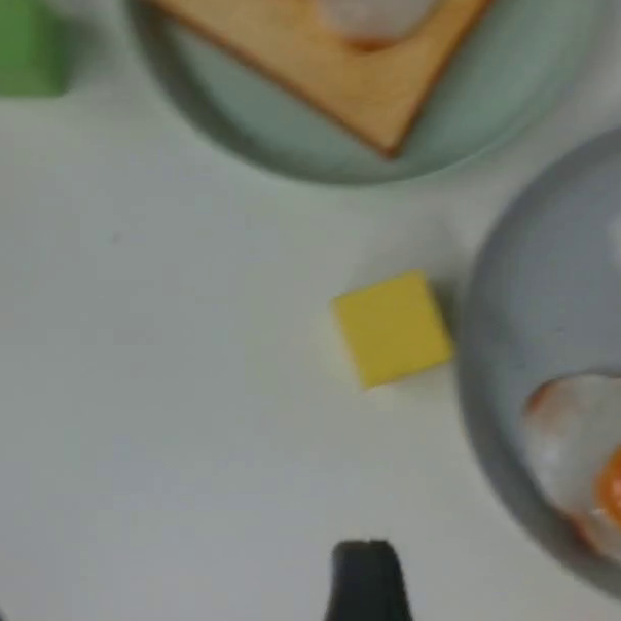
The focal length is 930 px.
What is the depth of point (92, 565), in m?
0.382
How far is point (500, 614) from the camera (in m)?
0.360
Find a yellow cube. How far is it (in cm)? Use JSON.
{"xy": [388, 315], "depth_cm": 33.7}
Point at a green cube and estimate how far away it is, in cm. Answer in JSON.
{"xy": [8, 32], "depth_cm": 36.1}
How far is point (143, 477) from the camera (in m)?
0.381
